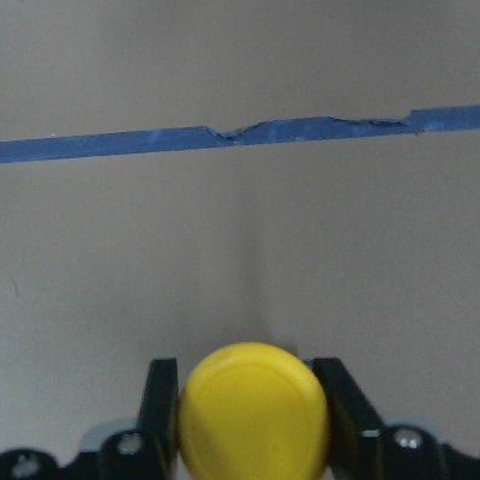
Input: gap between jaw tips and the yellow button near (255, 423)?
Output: Something like 0.6 in.
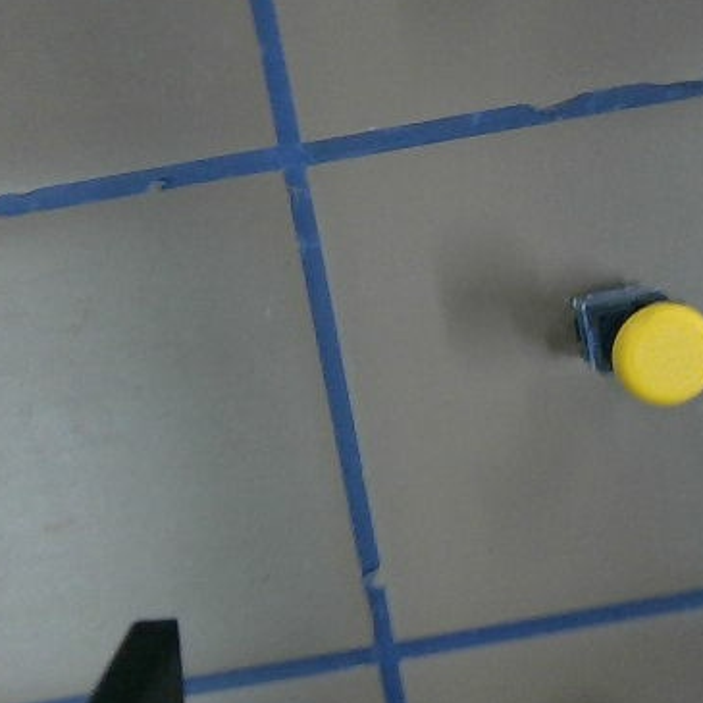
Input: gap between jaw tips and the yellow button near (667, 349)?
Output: Something like 7.8 in.
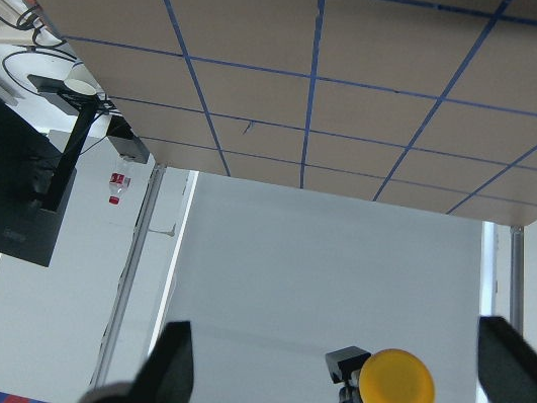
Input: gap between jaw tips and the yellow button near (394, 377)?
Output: Something like 8.9 in.
